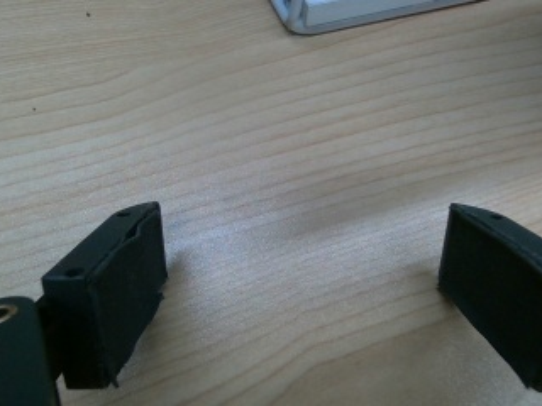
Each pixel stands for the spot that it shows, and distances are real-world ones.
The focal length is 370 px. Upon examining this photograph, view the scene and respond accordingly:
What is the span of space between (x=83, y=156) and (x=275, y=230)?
2.75 inches

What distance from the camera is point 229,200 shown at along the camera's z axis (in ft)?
0.379

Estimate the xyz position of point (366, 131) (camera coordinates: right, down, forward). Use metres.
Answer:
(0.034, -0.025, 0.130)

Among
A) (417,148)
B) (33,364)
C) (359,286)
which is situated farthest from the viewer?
(417,148)

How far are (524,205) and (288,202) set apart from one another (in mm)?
74

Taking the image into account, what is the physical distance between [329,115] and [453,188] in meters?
0.048

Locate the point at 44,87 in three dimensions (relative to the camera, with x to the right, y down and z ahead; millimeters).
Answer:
(-86, -44, 138)

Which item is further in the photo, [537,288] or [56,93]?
[56,93]

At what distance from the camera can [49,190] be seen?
11.6 cm

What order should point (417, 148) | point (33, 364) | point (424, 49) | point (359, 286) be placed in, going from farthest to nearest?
point (424, 49)
point (417, 148)
point (359, 286)
point (33, 364)

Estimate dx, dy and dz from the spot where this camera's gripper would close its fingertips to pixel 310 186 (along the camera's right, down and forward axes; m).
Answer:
(0.005, -0.013, 0.005)

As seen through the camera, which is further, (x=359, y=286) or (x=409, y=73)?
(x=409, y=73)

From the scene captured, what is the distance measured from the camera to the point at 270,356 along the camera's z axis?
0.094 metres

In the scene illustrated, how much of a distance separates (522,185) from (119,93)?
0.472ft

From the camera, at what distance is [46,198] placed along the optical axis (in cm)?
11.5

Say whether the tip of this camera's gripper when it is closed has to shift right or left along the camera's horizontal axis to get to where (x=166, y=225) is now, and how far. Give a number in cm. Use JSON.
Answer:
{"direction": "left", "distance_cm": 4.0}

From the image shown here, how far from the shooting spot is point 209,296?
0.101m

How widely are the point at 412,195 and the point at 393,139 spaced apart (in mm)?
22

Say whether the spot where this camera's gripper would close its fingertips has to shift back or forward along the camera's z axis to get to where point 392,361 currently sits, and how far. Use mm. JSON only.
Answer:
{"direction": "back", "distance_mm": 20}

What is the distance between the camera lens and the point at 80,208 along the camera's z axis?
11.3 cm

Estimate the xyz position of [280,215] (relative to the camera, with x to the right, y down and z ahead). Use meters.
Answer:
(0.003, 0.004, 0.113)

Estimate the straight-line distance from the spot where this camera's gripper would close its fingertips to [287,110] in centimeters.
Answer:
4.6

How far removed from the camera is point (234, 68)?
0.471 feet

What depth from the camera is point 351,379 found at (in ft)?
0.300

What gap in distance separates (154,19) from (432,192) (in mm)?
133

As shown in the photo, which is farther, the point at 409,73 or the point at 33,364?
the point at 409,73

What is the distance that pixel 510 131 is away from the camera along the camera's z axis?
0.130 metres
